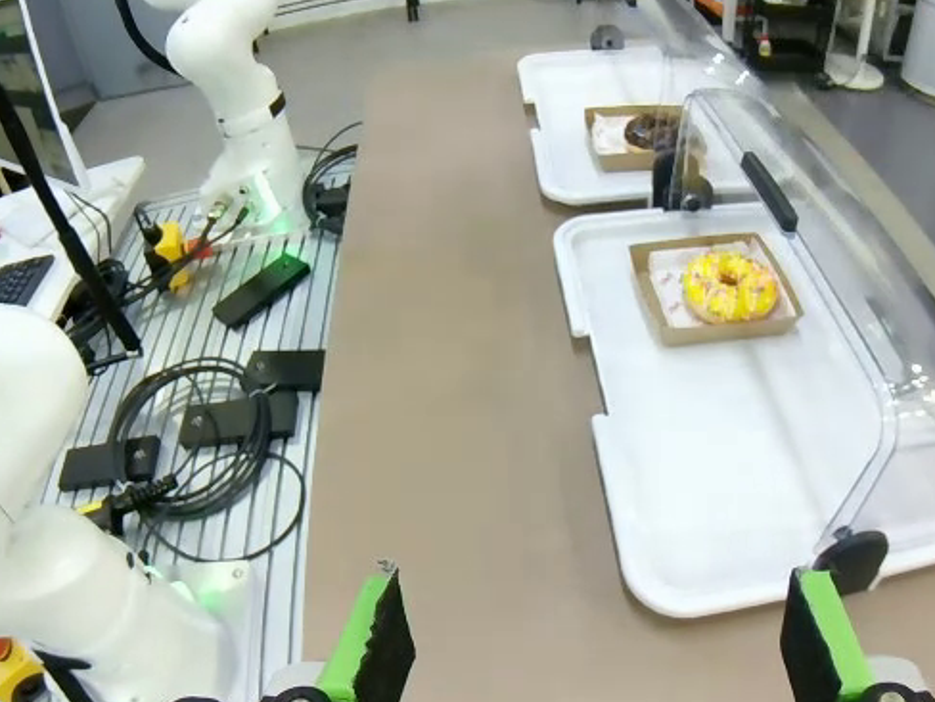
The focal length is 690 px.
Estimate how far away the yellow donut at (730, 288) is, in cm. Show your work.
Real size ≈ 9.2 cm
Edge pixels: (685, 290), (777, 282)
Apparent size = √((777 - 685)² + (290 - 282)²) = 92 px
Distance from the camera = focal length · real size / apparent size = 690 · 9.2 / 92 = 69.0 cm
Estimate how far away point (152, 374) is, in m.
0.860
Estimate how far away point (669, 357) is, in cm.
62.7
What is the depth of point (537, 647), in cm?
46.1
